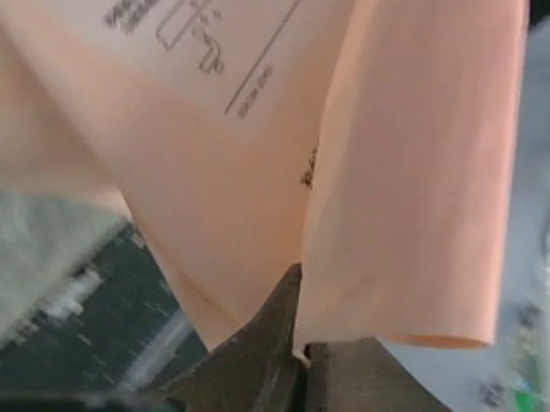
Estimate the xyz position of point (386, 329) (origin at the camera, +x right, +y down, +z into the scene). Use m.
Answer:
(0.019, 0.020, 0.112)

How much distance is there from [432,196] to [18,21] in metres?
0.113

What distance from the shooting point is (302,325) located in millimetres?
107

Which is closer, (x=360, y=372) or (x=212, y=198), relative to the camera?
(x=360, y=372)

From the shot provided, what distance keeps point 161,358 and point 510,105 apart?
0.935 ft

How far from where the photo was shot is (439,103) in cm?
11.8

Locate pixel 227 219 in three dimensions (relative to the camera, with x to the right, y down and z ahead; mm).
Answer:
(-11, 3, 161)

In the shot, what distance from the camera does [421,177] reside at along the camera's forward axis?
0.380 ft

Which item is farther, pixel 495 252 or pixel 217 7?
pixel 217 7

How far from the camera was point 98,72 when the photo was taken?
168 millimetres

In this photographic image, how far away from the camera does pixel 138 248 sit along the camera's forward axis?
347mm

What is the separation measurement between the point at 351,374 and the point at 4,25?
0.130m

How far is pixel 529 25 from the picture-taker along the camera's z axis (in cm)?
49.1

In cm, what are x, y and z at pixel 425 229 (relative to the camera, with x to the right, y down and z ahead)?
(2.5, 0.4, 11.4)

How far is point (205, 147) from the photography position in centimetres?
16.6

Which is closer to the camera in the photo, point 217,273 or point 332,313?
point 332,313

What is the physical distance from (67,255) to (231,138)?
0.575ft

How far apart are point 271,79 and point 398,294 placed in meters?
0.079

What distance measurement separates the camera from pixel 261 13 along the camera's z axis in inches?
7.07

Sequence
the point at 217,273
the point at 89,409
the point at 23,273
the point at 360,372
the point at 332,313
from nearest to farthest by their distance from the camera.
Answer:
the point at 89,409 < the point at 360,372 < the point at 332,313 < the point at 217,273 < the point at 23,273

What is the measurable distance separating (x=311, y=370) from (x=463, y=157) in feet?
0.157

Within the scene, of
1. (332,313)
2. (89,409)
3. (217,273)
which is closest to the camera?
(89,409)

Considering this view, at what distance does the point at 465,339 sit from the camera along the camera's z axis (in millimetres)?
110
